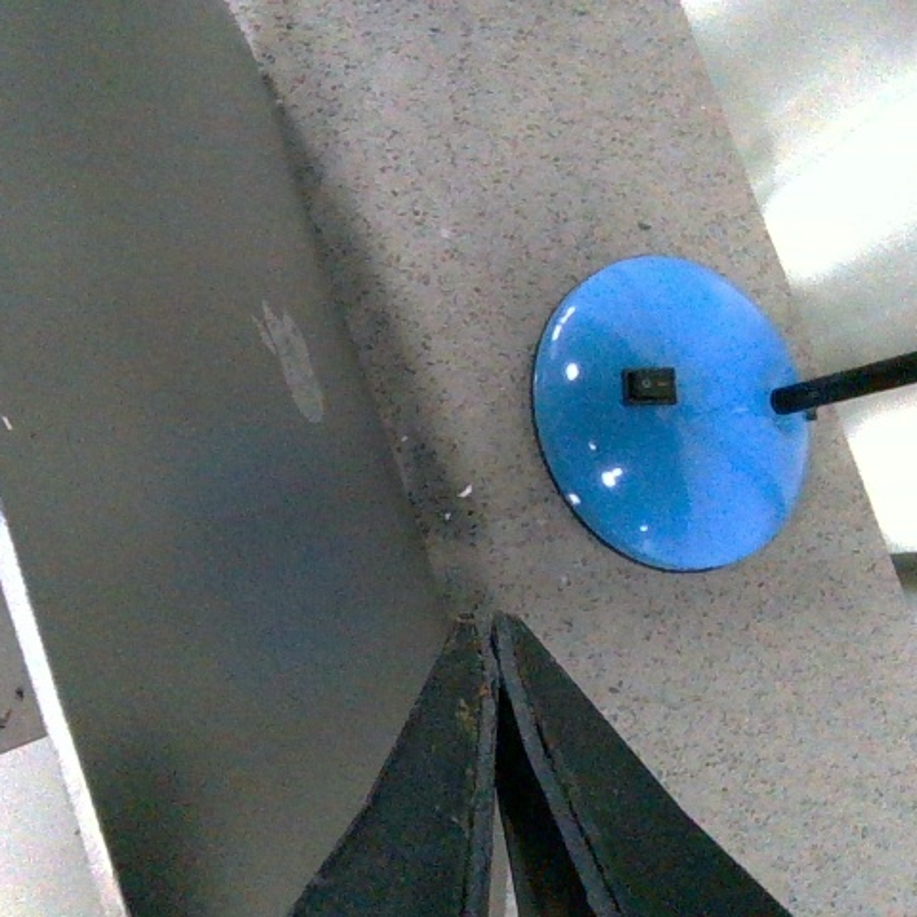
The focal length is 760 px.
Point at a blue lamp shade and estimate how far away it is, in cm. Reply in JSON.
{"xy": [686, 486], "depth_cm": 31.4}
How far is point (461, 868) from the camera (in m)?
0.060
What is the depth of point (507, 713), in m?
0.086
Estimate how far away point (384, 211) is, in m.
0.312
